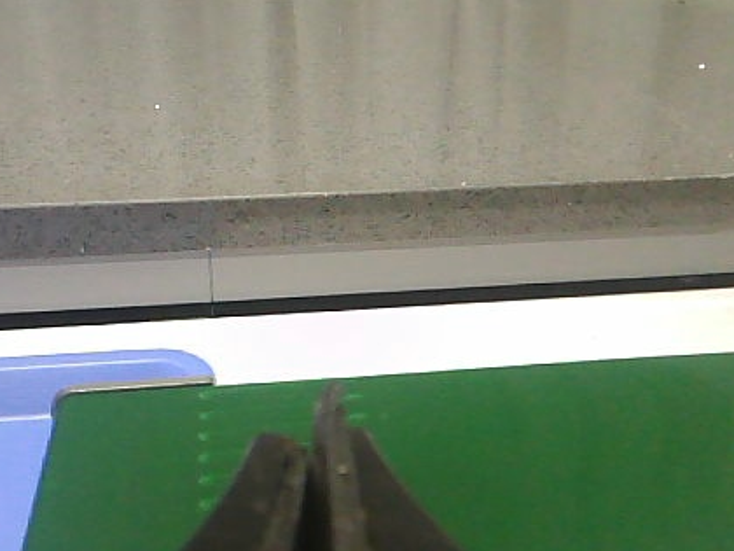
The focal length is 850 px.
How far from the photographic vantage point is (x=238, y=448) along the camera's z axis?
391mm

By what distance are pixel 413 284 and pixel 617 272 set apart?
151 mm

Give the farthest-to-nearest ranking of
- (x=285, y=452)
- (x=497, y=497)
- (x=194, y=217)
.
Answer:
(x=194, y=217) > (x=497, y=497) > (x=285, y=452)

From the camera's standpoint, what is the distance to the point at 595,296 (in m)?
0.65

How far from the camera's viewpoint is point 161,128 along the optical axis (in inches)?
26.48

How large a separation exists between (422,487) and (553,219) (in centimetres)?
28.8

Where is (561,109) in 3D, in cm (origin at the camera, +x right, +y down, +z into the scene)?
(16.1, -13.8, 72.9)

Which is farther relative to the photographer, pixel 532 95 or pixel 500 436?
pixel 532 95

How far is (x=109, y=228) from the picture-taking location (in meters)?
0.56

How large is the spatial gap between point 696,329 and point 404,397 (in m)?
0.28

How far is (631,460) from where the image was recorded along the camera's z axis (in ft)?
1.29

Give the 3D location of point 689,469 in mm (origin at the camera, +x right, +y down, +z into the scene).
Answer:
(141, 85, 388)

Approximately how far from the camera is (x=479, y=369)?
448mm

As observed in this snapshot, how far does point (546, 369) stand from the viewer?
44.9cm

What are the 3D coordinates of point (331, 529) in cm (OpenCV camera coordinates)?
(-0.4, 2.6, 8.9)

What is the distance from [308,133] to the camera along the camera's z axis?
67.0cm

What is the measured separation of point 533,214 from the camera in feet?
1.98

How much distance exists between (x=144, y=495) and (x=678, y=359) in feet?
0.92

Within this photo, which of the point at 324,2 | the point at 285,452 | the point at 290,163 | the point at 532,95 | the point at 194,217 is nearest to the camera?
the point at 285,452

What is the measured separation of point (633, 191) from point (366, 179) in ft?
0.60

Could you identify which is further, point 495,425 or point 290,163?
point 290,163

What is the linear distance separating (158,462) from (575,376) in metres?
0.21

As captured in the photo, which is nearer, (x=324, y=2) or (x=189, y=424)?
(x=189, y=424)
